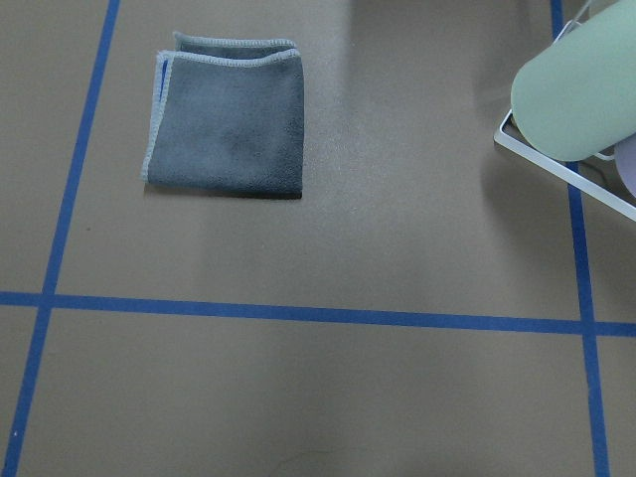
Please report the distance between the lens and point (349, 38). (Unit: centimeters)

About 40.1 centimeters.

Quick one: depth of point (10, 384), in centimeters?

About 32.5 centimeters.

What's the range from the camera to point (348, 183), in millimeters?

About 365 millimeters.

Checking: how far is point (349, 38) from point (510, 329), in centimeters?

About 27.4 centimeters.

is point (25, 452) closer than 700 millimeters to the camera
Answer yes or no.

Yes.

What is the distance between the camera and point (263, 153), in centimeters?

About 36.2 centimeters.

